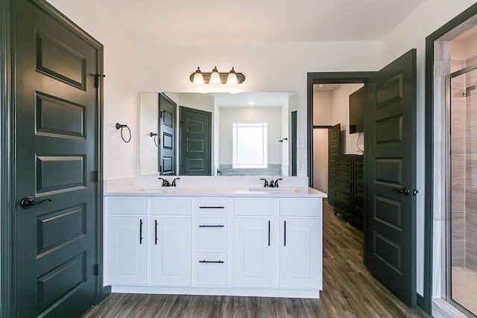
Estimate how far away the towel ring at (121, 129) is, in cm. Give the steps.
Opposite edges: (118, 122), (129, 142)
Real size: about 22.7 cm
Size in the image = sqrt((129 - 118)^2 + (142 - 122)^2) = 23 px
Focal length: about 230 px
Distance from the camera = focal length * real size / size in the image = 230 * 22.7 / 23 = 227.0 cm
